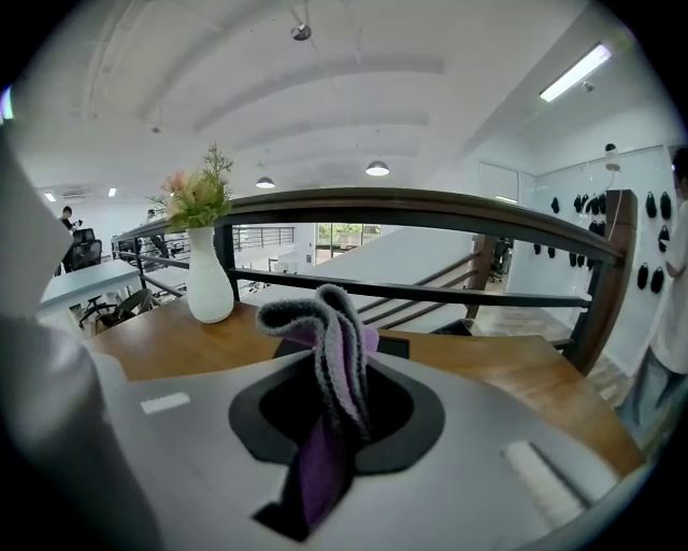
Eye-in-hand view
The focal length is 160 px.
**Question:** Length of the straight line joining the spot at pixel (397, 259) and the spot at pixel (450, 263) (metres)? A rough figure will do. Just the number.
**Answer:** 0.7

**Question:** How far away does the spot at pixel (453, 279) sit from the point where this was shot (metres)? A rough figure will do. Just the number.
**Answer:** 1.7

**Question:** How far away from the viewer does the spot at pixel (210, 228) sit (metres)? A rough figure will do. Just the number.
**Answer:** 0.3

